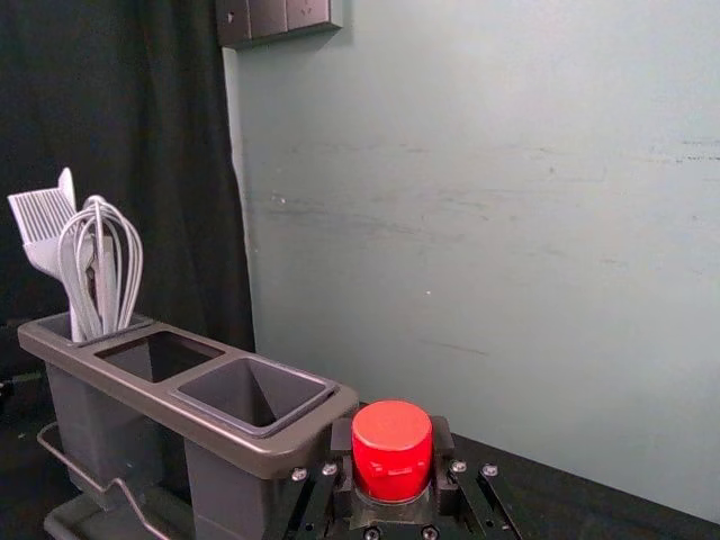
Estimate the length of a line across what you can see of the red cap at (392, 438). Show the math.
Physical size ≈ 3.0 cm
Opposite edges: (392, 401), (392, 501)
Apparent size = 501 − 401 = 100 px
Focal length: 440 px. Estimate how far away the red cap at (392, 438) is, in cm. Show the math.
Depth = focal length × physical size / apparent size = 440 × 3.0 / 100 = 13.2 cm
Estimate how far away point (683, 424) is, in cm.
59.0
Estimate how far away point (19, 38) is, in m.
0.668
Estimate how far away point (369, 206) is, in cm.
77.6
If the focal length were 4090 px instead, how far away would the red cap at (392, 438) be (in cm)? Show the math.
Depth = focal length × physical size / apparent size = 4090 × 3.0 / 100 = 122.7 cm
